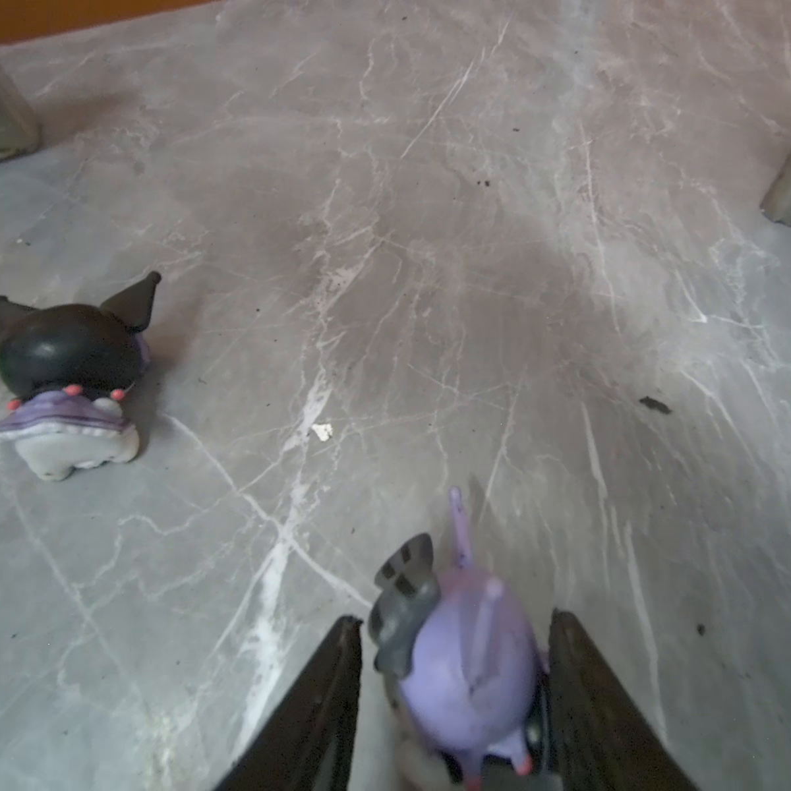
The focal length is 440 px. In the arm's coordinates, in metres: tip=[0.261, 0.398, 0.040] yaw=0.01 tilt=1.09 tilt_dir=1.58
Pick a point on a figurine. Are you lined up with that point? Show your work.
Figurine: at (70, 352)
Where the gripper would land if lowered straight down: (448, 636)
Gap right in the image ≈ -0.115 m
Gap up in the image ≈ 0.073 m
Image right, in the arm's axes = (cos(yaw), sin(yaw)) = (cos(0.01), sin(0.01)) = (1.000, 0.010)
Image up, in the arm's axes = (-sin(yaw), cos(yaw)) = (-0.010, 1.000)
Move = gap right * image right + gap up * image up = -0.115 * (1.000, 0.010) + 0.073 * (-0.010, 1.000) = (-0.116, 0.072) m
Goal = tip + move = (0.261, 0.398) + (-0.116, 0.072) = (0.145, 0.470) m
Distance to move = sqrt((-0.116)^2 + 0.072^2) = 0.137 m
Lined up (within 0.02 m)? 0.137 >= 0.02, so no
